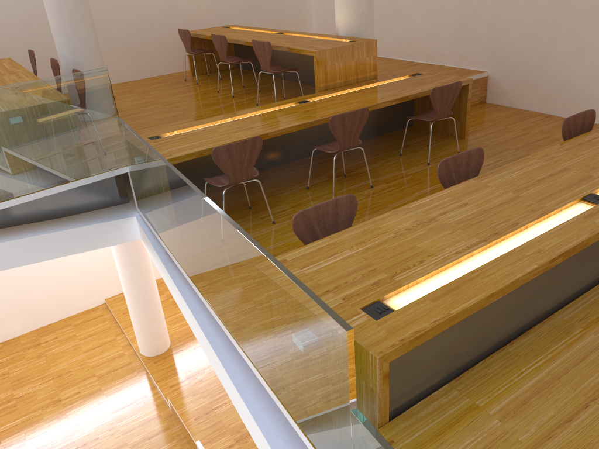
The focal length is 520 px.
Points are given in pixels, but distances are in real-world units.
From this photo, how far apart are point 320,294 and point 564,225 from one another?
3.89 feet

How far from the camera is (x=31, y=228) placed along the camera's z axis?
13.1 feet

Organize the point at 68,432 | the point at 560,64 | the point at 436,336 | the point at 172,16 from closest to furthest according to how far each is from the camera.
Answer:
1. the point at 436,336
2. the point at 560,64
3. the point at 68,432
4. the point at 172,16

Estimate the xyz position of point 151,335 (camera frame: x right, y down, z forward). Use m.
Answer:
(-1.99, 1.49, 6.98)

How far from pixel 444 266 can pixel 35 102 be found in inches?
120

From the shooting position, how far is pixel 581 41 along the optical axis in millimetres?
5293

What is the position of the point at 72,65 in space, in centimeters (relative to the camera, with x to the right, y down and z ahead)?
(-234, -164, 537)

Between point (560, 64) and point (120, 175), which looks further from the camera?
point (560, 64)

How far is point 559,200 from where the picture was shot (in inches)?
100

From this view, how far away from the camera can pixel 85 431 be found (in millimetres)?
6120

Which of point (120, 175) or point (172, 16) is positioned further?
point (172, 16)

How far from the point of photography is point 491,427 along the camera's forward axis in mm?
1757

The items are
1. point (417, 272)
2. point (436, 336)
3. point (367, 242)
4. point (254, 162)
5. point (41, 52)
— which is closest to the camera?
point (436, 336)

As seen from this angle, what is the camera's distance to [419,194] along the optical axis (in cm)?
418

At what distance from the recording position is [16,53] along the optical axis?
663cm

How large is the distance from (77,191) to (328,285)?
2.99 metres

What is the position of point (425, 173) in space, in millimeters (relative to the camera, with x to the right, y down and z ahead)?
(1108, -450, 4561)

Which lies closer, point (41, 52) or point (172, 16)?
point (41, 52)

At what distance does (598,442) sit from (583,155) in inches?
74.6

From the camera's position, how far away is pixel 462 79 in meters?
5.03

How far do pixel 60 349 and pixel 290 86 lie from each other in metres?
4.98

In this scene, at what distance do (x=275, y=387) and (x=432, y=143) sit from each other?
3.61 meters

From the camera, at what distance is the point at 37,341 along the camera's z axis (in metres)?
7.74
